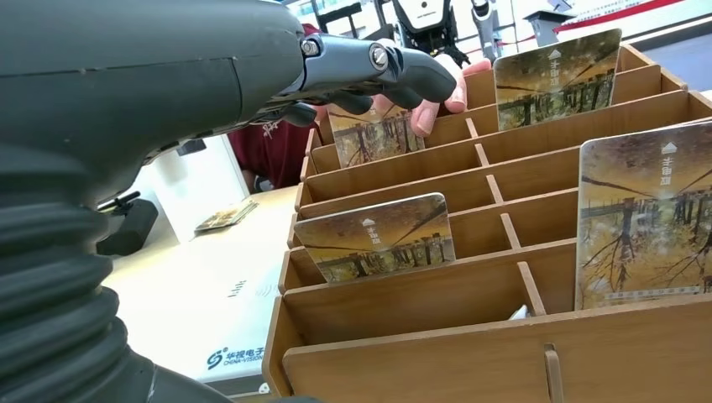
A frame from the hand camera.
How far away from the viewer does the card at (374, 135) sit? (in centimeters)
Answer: around 18.3 centimeters
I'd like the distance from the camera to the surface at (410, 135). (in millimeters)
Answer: around 181 millimeters
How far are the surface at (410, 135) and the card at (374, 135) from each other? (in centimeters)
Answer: around 1.8 centimeters
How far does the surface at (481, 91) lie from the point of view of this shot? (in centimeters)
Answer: around 19.8 centimeters
